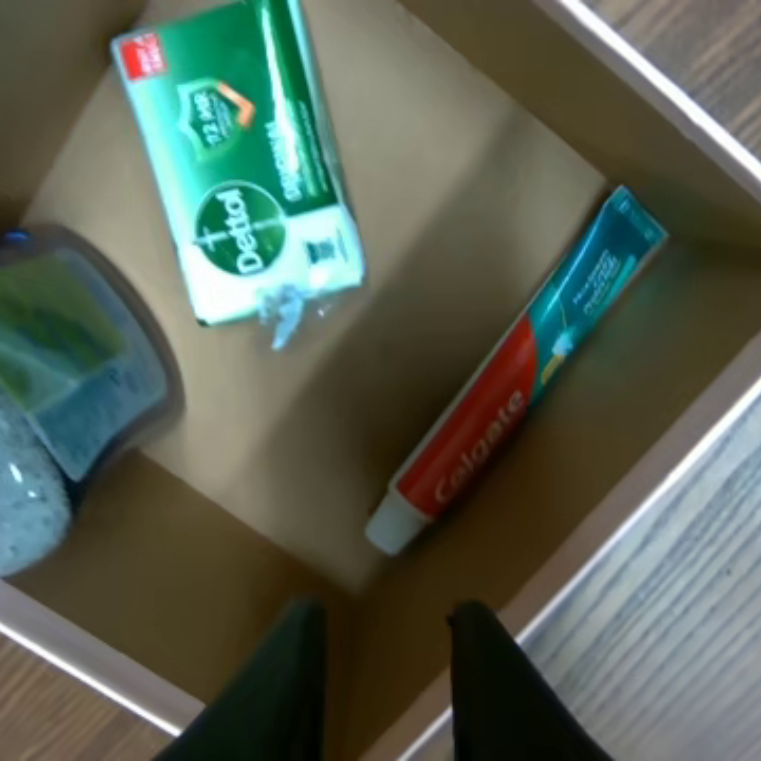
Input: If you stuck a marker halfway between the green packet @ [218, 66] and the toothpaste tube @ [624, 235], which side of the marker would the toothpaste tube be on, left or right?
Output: Right.
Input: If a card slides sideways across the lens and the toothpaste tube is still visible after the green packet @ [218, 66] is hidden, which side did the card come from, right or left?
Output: Left.
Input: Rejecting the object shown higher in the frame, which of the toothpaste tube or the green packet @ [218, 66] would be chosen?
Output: The toothpaste tube.
